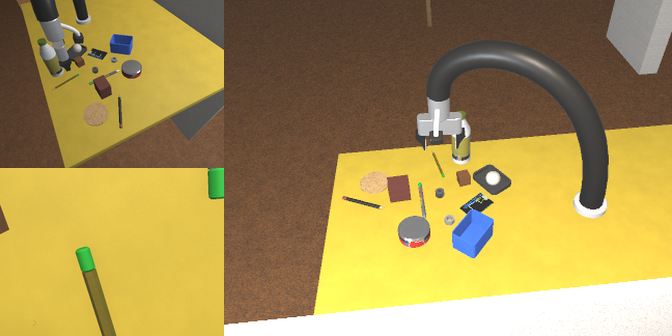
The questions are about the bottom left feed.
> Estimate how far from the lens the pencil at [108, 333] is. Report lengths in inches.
7.2 inches.
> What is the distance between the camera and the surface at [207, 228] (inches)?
7.1 inches.
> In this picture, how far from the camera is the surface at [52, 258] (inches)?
7.1 inches.
